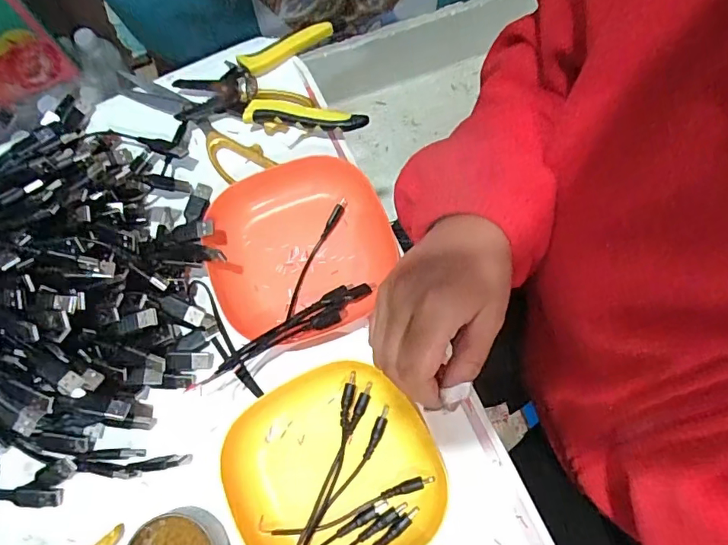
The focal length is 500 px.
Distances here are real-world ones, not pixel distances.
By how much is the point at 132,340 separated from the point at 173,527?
0.14 meters

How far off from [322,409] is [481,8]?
0.81 m

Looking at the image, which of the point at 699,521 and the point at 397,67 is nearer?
the point at 699,521

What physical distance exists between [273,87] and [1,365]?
303mm

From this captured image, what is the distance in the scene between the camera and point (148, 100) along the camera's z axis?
0.45 meters

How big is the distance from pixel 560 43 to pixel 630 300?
16.9 centimetres

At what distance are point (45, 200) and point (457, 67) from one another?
2.746ft

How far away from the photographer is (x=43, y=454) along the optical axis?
1.205 ft

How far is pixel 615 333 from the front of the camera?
279 mm

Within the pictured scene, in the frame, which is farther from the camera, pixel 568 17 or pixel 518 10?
pixel 518 10

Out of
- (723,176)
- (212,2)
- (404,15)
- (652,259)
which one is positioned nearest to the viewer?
(723,176)

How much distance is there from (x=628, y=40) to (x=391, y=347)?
0.20m

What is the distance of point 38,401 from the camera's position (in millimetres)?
336

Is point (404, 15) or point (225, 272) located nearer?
point (225, 272)

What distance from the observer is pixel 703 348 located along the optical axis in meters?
0.23

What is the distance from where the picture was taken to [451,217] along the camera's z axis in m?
0.33

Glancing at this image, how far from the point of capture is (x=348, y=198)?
0.41 m

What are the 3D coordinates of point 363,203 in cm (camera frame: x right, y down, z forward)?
(0.0, -5.6, 41.0)

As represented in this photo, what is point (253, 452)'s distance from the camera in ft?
1.20

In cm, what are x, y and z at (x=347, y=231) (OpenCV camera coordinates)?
(-1.3, -3.4, 41.2)

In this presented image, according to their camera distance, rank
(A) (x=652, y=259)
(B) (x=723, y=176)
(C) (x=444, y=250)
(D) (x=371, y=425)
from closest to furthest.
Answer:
(B) (x=723, y=176), (A) (x=652, y=259), (C) (x=444, y=250), (D) (x=371, y=425)

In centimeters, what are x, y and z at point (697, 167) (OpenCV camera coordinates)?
(15.0, -4.7, 22.6)

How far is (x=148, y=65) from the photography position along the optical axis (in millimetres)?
955
